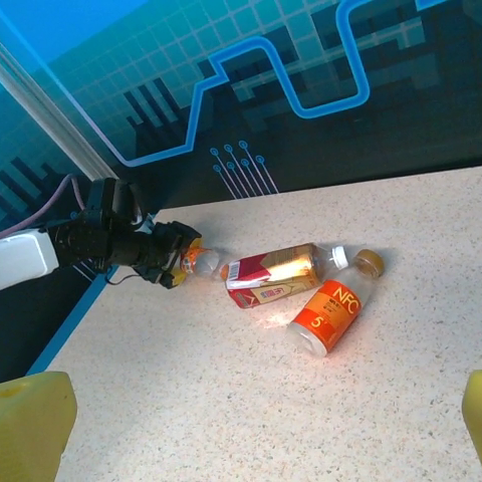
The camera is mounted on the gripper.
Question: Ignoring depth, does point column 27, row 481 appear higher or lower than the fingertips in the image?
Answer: lower

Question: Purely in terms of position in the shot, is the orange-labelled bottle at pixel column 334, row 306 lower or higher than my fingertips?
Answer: higher

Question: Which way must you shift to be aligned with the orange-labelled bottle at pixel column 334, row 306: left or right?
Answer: right

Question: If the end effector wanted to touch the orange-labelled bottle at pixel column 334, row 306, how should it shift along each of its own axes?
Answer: right by 8.6 centimetres, down by 20.7 centimetres, forward by 32.9 centimetres

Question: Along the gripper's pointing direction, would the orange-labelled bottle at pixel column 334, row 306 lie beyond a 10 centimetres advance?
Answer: yes

